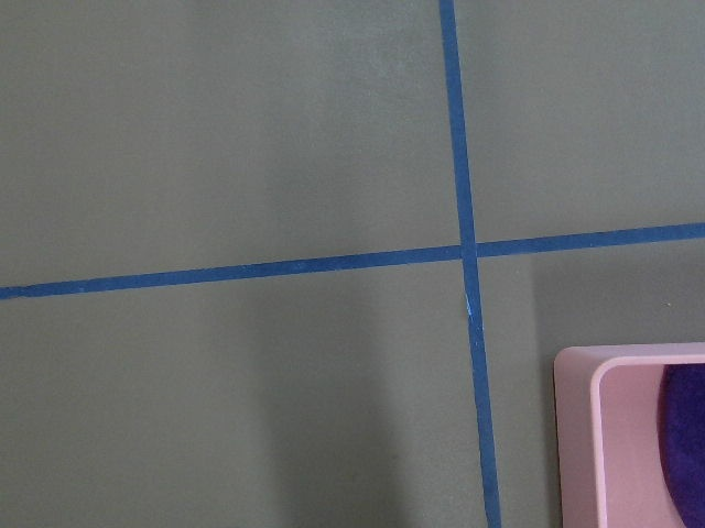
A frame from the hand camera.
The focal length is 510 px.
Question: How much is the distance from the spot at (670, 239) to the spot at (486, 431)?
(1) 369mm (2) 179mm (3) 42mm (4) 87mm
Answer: 2

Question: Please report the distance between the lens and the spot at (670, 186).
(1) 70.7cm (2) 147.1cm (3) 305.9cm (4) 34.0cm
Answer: 4

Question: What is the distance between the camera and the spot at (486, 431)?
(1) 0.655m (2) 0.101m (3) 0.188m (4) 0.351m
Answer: 4

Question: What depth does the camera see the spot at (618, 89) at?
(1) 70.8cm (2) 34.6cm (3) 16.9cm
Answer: 2

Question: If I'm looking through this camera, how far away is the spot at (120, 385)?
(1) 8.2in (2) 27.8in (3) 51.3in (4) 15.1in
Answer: 4

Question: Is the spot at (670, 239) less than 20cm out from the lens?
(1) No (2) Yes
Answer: 1

